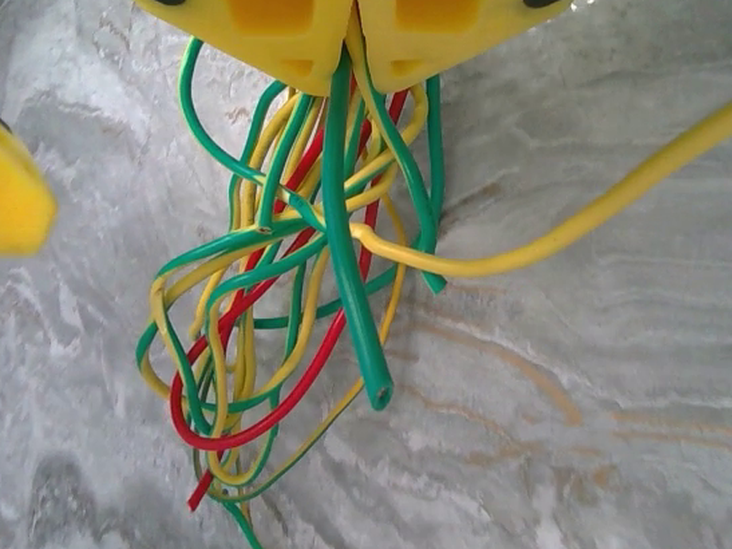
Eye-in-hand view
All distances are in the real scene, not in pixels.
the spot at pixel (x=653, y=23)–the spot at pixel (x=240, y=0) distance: 7 cm
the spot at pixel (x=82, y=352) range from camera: 27 cm
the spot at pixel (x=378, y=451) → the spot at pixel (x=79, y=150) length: 22 cm
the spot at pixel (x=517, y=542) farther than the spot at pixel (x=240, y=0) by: 5 cm
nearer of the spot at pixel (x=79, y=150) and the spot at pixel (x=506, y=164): the spot at pixel (x=506, y=164)
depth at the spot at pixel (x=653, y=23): 9 cm
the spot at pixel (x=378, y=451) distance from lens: 14 cm
